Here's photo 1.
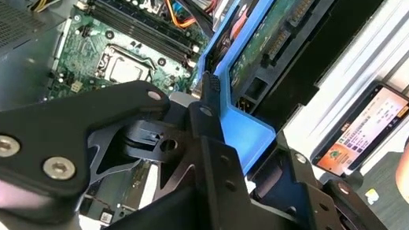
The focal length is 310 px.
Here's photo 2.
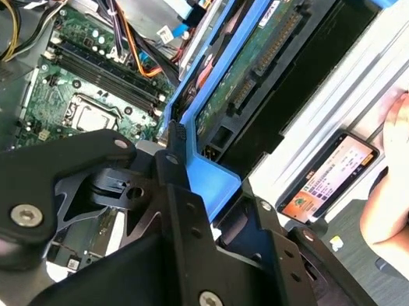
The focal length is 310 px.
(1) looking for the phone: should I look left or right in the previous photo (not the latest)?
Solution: Right.
